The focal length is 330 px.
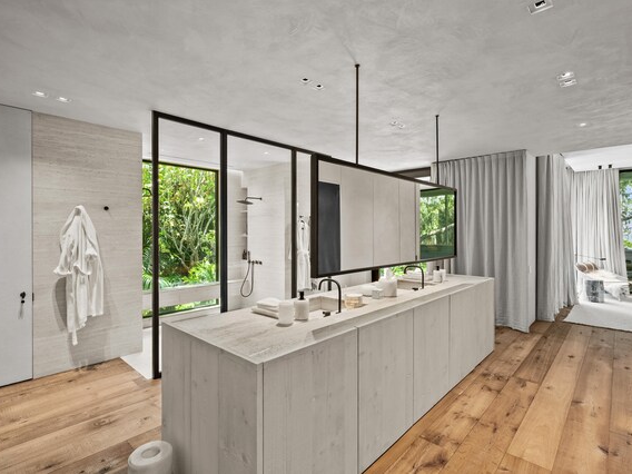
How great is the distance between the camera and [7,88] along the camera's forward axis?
2.66 meters

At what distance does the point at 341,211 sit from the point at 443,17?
121 cm

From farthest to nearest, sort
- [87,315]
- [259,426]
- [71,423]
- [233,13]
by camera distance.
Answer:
1. [87,315]
2. [71,423]
3. [233,13]
4. [259,426]

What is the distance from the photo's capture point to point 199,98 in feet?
9.27

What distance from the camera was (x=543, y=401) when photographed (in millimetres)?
2715

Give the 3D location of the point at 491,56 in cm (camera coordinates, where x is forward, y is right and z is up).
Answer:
(211, 112, 115)

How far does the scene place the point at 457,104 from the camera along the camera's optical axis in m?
2.92

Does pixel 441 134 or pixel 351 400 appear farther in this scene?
pixel 441 134

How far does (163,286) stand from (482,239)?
4591 mm

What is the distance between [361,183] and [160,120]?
6.97 feet

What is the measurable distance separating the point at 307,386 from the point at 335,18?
73.0 inches

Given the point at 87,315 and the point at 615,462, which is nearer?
the point at 615,462

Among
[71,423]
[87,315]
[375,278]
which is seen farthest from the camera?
[375,278]

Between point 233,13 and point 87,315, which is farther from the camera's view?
point 87,315

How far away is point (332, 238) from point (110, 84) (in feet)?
6.72

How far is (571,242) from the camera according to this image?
6.07 meters

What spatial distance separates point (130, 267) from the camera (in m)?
3.78

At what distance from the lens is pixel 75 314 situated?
3316 millimetres

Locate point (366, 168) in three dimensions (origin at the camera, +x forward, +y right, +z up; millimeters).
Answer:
(2341, 358, 481)

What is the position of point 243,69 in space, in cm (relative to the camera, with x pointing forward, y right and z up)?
(234, -50, 117)

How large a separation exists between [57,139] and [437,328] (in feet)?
12.8

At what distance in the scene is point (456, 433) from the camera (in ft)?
7.49

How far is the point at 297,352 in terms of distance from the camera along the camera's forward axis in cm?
150
